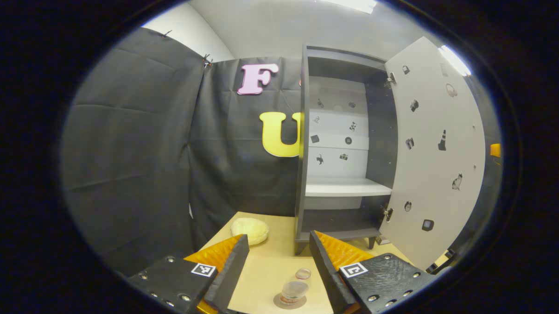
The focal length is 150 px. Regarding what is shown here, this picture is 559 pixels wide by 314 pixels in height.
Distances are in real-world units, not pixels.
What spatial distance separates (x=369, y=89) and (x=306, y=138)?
2.072ft

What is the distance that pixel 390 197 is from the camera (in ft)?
1.53

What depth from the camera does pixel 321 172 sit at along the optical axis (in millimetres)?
776

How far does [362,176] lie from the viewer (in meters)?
0.75

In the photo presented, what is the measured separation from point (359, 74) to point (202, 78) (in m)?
1.21

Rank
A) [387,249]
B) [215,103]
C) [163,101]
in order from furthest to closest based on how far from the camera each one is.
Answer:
[215,103] → [163,101] → [387,249]

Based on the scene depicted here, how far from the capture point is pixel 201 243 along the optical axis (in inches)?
35.82

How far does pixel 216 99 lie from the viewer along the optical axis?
1025 millimetres

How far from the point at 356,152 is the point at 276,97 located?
0.70 meters

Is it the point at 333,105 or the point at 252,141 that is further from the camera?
the point at 252,141

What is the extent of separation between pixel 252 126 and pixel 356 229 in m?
0.93

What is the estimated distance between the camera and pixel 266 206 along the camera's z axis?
979 millimetres

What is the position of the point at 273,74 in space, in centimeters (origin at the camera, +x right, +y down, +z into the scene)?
(-4.7, -74.7, 101.7)

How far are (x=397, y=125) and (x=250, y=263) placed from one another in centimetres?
91.0

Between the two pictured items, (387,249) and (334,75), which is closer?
(387,249)

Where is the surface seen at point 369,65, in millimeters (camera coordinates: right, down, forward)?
(427, -508, 479)

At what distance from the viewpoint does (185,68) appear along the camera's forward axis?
79.9 cm

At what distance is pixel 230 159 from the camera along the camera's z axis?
1.00 metres

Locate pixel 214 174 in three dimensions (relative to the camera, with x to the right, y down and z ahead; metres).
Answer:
(-0.465, 0.142, 0.986)

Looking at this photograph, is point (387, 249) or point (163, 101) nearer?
point (387, 249)

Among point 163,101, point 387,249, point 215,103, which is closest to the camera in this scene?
point 387,249

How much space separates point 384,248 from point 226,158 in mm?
1174

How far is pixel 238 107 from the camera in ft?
3.34
